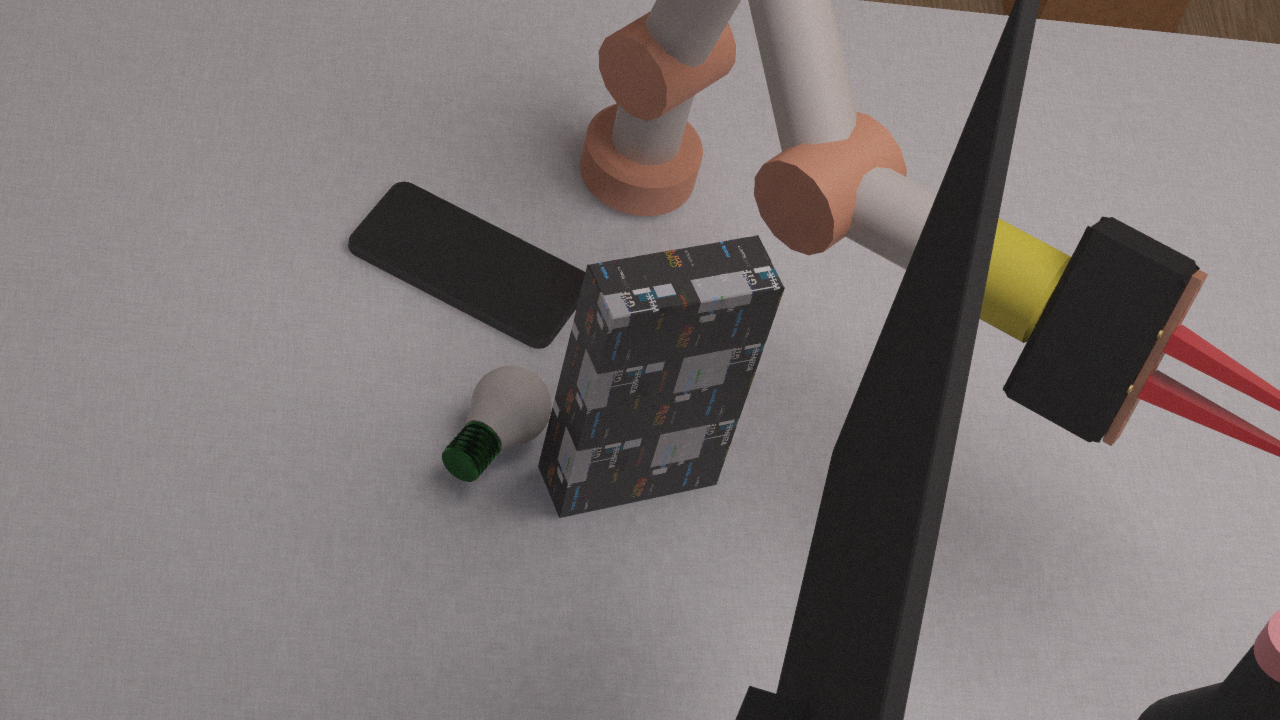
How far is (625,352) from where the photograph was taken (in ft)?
4.173

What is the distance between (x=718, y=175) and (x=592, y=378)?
331mm

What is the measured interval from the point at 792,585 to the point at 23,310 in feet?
1.585

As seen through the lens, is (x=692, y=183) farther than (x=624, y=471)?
Yes

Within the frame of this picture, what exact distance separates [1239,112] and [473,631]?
729mm

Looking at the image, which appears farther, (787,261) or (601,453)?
(787,261)

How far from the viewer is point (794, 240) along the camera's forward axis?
4.353 feet

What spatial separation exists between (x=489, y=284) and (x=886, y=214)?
0.290 meters

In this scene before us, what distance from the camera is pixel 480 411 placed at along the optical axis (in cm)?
137.7

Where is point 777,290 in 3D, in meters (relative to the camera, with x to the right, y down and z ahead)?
(0.074, -0.037, 1.277)

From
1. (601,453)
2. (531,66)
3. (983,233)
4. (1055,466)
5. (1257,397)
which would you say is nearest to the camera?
(983,233)

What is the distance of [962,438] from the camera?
1.477m

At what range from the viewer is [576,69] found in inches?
63.71

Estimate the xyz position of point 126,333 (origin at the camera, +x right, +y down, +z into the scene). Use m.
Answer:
(-0.305, -0.016, 1.413)

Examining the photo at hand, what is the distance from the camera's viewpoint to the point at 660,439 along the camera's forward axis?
4.447ft

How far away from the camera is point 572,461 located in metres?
1.344

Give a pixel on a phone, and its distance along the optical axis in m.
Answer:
(469, 264), 1.483 m

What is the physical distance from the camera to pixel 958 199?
3.330ft
